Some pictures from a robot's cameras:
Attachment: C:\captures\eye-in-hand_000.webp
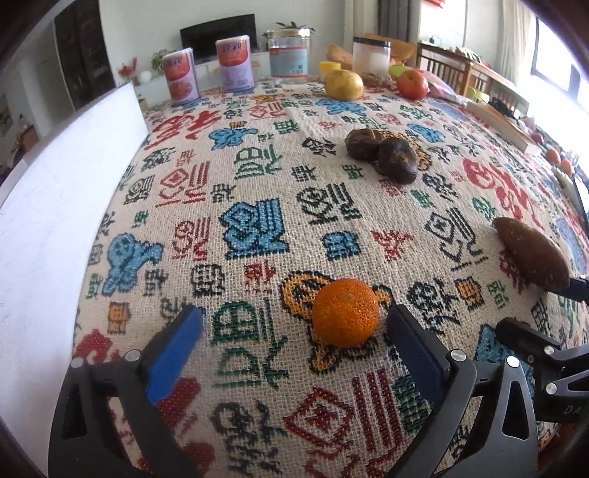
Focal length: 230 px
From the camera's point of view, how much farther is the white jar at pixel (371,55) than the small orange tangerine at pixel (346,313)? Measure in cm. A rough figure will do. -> 25
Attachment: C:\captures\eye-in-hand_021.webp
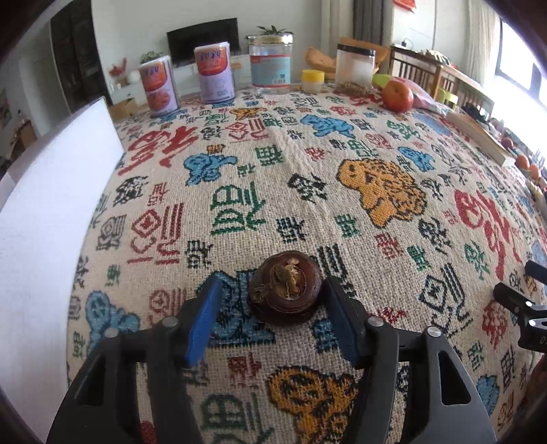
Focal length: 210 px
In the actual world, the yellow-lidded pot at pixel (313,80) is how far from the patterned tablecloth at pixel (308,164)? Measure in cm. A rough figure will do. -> 27
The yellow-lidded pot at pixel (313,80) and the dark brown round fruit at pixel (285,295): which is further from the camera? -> yellow-lidded pot
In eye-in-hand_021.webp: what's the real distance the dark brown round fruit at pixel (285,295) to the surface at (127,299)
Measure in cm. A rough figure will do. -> 11
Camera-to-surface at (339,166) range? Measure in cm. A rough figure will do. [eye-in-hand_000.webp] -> 19
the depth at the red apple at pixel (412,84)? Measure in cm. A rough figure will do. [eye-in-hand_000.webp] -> 31
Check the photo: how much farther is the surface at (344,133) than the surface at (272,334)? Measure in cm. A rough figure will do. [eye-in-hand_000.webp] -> 12
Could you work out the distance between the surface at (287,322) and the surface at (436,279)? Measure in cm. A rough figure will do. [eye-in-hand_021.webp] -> 12
